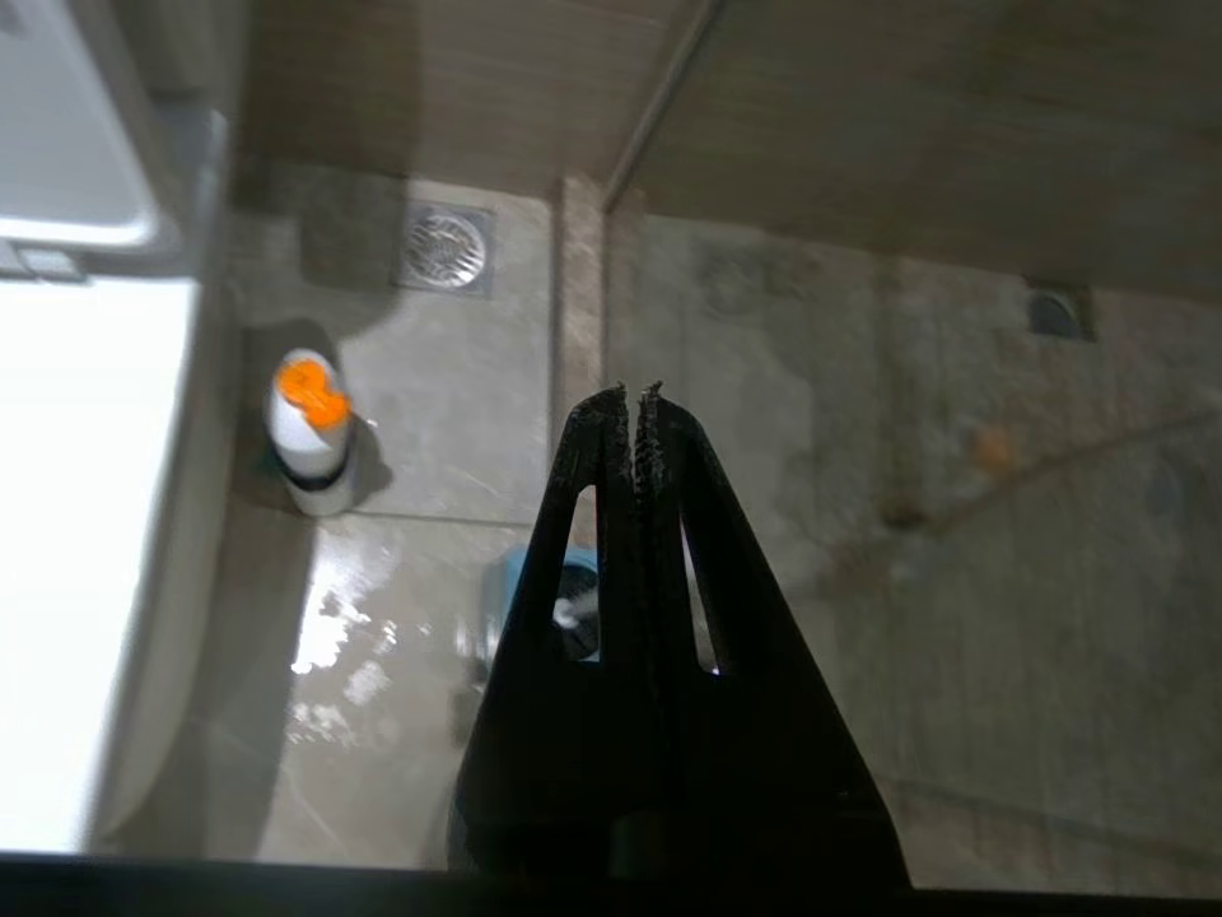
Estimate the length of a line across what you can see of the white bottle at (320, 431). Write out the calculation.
Real size ≈ 5.7 cm
Endpoints: (268, 435), (353, 429)
Apparent size = √((353 − 268)² + (435 − 429)²) = 85 px
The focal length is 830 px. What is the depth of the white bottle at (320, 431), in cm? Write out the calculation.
Depth = focal length × real size ÷ apparent size = 830 × 5.7 ÷ 85 = 55.7 cm
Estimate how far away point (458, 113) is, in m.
0.775
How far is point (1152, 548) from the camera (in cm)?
96.4
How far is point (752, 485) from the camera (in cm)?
86.1
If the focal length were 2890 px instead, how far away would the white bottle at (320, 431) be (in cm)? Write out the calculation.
Depth = focal length × real size ÷ apparent size = 2890 × 5.7 ÷ 85 = 193.8 cm
